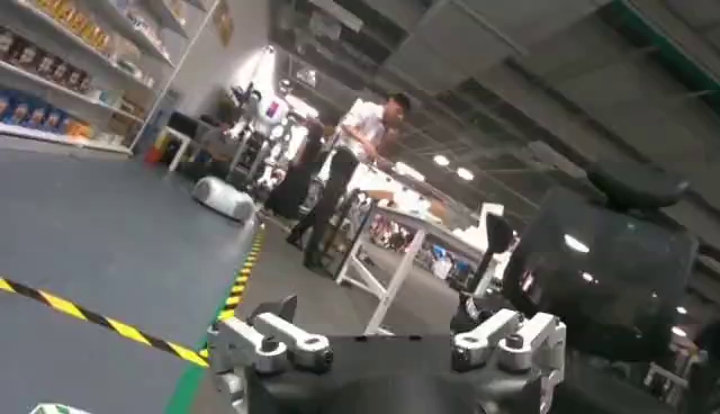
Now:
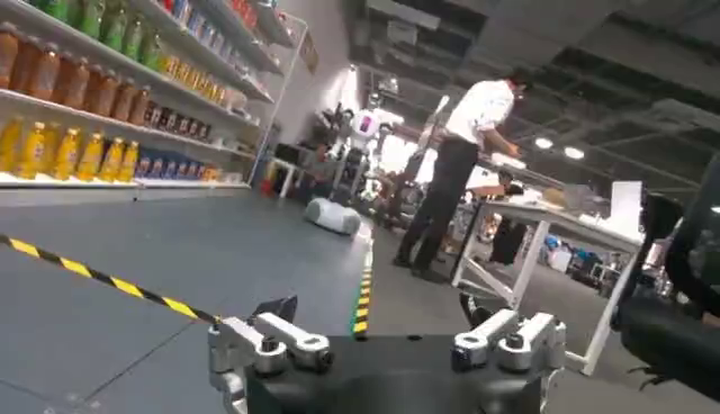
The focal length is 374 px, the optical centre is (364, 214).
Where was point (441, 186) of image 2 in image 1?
[337, 184]
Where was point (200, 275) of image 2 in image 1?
[35, 242]
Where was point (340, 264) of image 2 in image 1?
[223, 251]
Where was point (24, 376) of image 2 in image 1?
out of view
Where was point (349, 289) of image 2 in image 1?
[226, 277]
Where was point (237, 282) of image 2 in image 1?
[85, 256]
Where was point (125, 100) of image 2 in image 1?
out of view
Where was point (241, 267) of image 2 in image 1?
[95, 239]
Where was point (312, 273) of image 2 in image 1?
[184, 256]
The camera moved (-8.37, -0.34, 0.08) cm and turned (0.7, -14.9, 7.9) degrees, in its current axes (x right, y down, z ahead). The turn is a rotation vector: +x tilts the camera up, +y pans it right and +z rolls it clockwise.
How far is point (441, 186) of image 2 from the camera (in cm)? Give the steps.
Match in image 1: (337, 184)
Lens distortion: small
With the camera's turn undone = (337, 184) rotated by (-0.7, 14.9, -7.9) degrees = (431, 185)
Parallax in x = 431 - 441 = -10 px
Pixels from centre = 431 - 364 = 67 px
Depth = (focal length · move right - pixels from centre · move ahead) / parallax = (374 · (-8.37) - 67 · 0.08) / (-10) = (-3130.38 - 5.36) / (-10) = -3135.74 / (-10) = 313.6 cm
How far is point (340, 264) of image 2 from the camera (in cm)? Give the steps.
Match in image 1: (223, 251)
Lens distortion: small
With the camera's turn undone = (223, 251) rotated by (-0.7, 14.9, -7.9) degrees = (332, 265)
Parallax in x = 332 - 340 = -8 px, too small to triangulate
Estimated depth ≈ 268.8 cm
